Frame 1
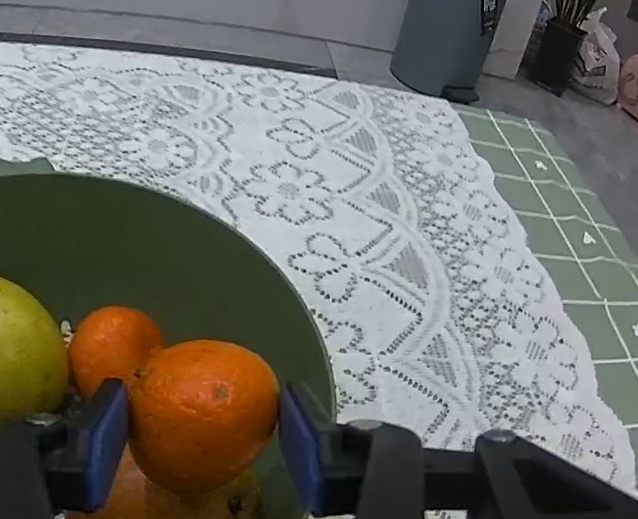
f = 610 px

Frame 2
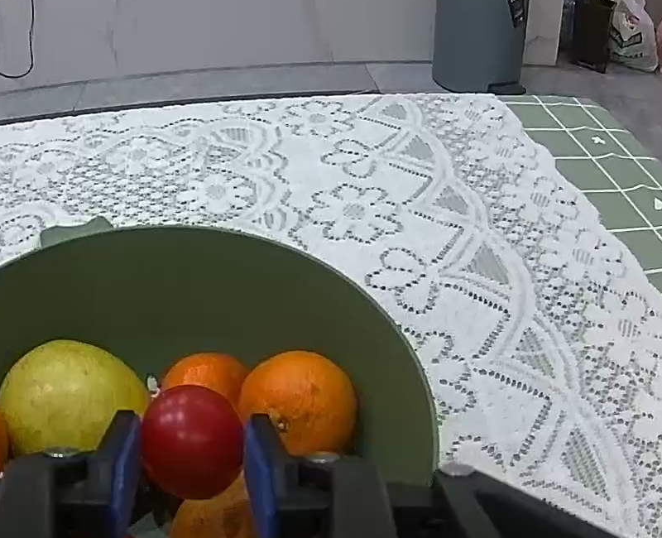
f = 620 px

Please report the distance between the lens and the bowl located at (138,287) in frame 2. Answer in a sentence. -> The camera is 0.257 meters from the bowl located at (138,287) in frame 2.
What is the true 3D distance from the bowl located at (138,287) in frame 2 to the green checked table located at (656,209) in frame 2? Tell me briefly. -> roughly 0.388 meters
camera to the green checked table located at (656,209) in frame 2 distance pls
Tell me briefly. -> Roughly 0.437 meters from the viewpoint.
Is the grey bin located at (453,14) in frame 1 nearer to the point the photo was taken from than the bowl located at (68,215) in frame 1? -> no
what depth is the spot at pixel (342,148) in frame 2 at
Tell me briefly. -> 0.480 meters from the camera.
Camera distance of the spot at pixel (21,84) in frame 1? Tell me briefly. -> Maybe 0.445 meters.
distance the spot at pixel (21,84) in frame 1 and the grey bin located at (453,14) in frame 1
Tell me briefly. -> About 1.249 meters, straight-line.
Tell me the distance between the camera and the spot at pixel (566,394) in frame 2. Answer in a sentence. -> I'd estimate 0.299 meters.
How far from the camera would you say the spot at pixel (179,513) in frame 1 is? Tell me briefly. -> 0.176 meters.
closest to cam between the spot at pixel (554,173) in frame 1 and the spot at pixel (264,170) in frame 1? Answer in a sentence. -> Pretty sure it's the spot at pixel (264,170) in frame 1.
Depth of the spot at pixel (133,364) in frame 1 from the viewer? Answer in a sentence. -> I'd say 0.238 meters.
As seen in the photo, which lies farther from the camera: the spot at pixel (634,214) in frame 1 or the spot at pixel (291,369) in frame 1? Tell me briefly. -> Probably the spot at pixel (634,214) in frame 1.
